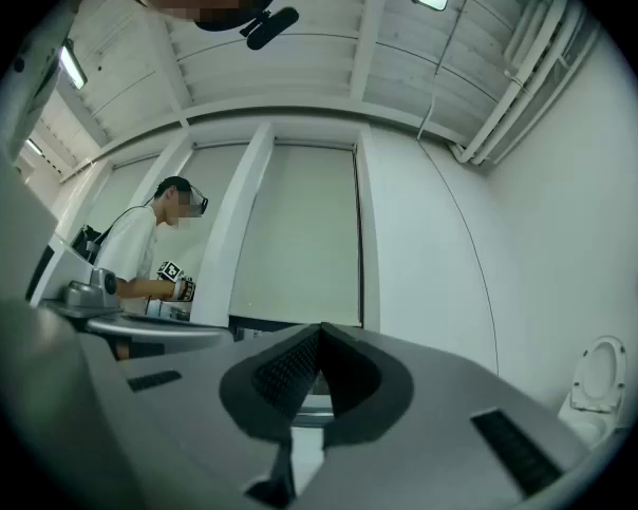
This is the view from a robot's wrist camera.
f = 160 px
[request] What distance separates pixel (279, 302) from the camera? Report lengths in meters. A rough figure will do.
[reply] 0.83 meters
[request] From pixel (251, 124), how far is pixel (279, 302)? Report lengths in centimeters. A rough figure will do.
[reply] 147 centimeters
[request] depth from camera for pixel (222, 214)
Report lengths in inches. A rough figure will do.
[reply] 30 inches
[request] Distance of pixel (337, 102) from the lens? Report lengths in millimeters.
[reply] 979 millimeters
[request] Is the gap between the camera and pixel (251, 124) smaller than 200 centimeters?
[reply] yep
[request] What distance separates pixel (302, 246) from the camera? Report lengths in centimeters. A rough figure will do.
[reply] 94 centimeters
